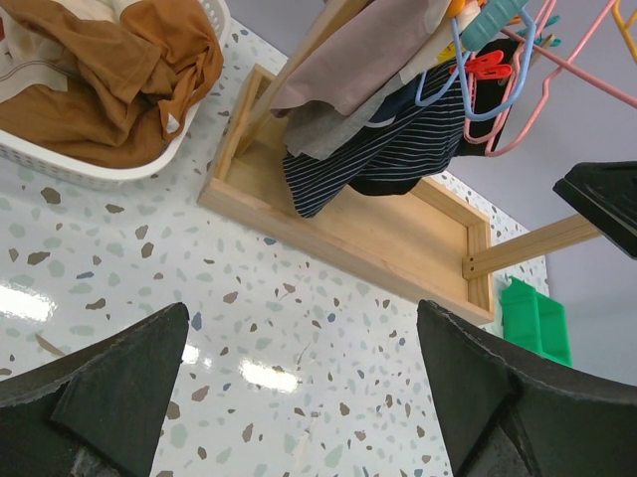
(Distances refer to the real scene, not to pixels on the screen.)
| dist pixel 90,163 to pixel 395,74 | 12.5 inches |
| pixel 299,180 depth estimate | 18.9 inches |
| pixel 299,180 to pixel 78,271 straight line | 10.4 inches |
